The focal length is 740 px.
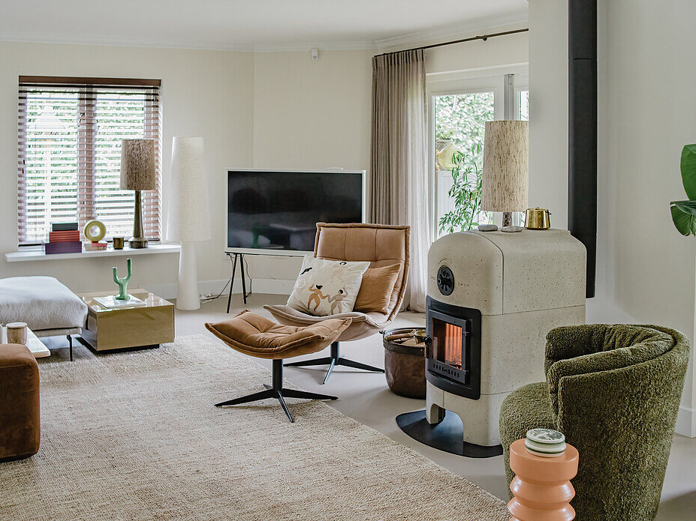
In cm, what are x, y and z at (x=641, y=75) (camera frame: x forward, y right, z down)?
(373, 146, -92)

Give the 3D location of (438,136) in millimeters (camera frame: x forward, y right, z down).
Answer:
(6542, 791, -1096)

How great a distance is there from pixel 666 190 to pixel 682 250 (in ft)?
1.02

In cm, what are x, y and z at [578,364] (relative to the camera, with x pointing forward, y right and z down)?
(242, 74, 34)

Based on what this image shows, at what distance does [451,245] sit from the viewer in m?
3.44

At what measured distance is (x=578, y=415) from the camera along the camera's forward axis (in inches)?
94.8

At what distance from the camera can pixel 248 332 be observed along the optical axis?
3.82 m

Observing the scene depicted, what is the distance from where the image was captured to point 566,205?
4196 millimetres

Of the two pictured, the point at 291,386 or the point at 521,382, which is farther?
the point at 291,386

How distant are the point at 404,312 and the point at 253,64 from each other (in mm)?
2820

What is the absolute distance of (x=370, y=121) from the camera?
690 cm

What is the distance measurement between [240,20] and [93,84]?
162 centimetres

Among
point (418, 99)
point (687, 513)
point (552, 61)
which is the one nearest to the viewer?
point (687, 513)

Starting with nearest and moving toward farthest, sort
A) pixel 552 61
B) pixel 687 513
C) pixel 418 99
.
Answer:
pixel 687 513, pixel 552 61, pixel 418 99

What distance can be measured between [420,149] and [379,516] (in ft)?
14.1

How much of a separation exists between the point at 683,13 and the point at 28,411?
11.4 ft

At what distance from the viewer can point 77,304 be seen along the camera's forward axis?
4860 millimetres

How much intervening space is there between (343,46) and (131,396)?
408cm

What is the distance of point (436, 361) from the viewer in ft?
11.8

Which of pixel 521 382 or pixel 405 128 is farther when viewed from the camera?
pixel 405 128

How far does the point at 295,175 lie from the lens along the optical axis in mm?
6340

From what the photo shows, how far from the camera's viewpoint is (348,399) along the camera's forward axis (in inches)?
164

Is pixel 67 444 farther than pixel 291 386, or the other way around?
pixel 291 386
